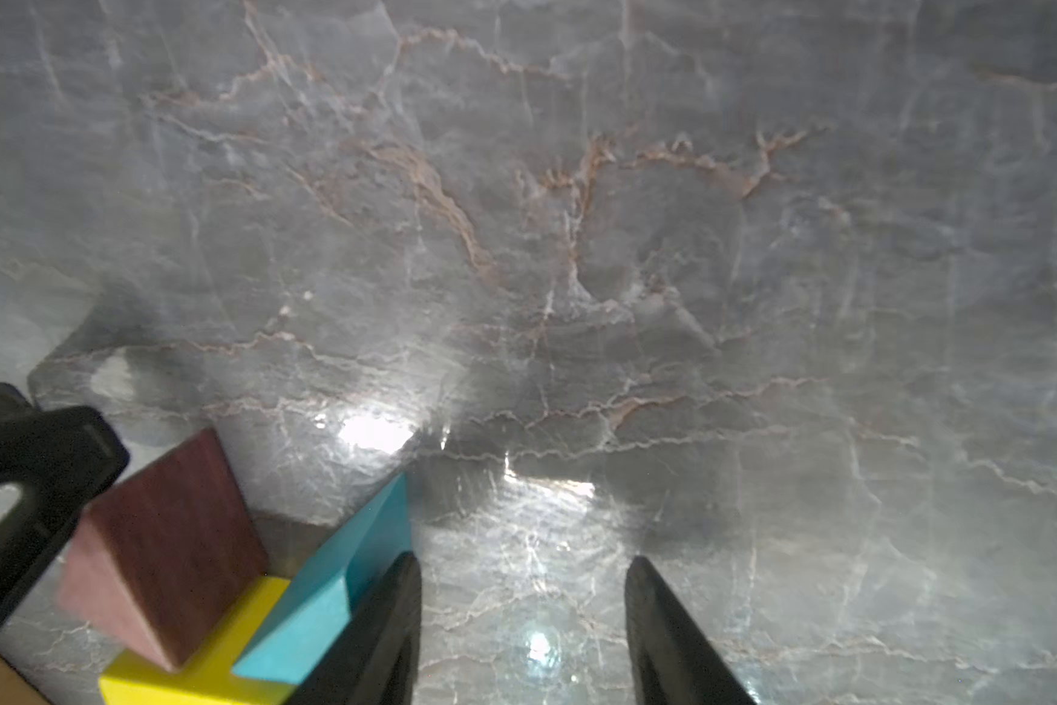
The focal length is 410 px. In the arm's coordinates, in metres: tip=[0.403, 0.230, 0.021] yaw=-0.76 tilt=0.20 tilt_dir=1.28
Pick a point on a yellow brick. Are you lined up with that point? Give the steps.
Yellow brick: pixel (204, 692)
Where the gripper would land: (521, 549)
Error right in the image ≈ -0.067 m
Error up in the image ≈ -0.017 m
Image right, in the arm's axes = (cos(yaw), sin(yaw)) = (cos(-0.76), sin(-0.76)) = (0.725, -0.689)
Image up, in the arm's axes = (-sin(yaw), cos(yaw)) = (0.689, 0.725)
Move = error right × image right + error up × image up = -0.067 × (0.725, -0.689) + (-0.017) × (0.689, 0.725) = (-0.060, 0.034) m
New position = tip + move = (0.403, 0.230) + (-0.060, 0.034) = (0.343, 0.264) m
Distance to move = √((-0.060)² + 0.034²) = 0.069 m
Lined up (within 0.02 m)? 0.069 ≥ 0.02, so no
